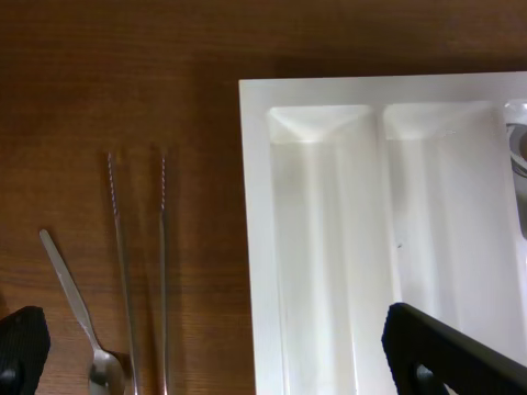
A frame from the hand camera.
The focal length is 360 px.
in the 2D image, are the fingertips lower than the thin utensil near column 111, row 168 yes
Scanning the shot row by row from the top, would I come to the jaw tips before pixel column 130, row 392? yes
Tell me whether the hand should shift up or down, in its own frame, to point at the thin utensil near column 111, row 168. down
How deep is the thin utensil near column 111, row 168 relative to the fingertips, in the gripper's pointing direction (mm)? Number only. 188
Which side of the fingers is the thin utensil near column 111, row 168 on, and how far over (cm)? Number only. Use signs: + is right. -8.3
